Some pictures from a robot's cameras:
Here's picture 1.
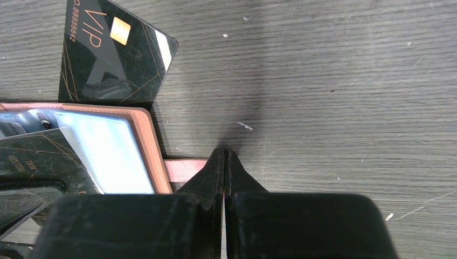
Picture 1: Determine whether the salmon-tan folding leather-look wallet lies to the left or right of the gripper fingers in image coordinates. Left
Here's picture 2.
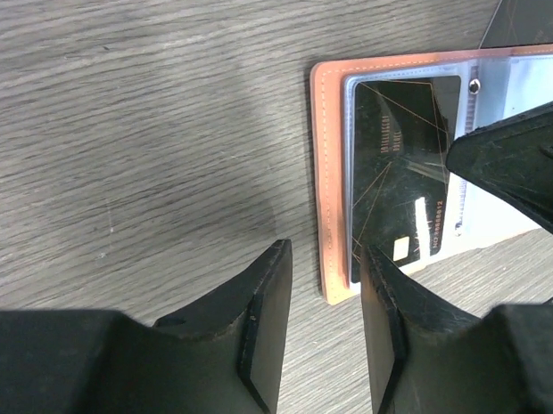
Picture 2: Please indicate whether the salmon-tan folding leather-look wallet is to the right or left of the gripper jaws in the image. Right
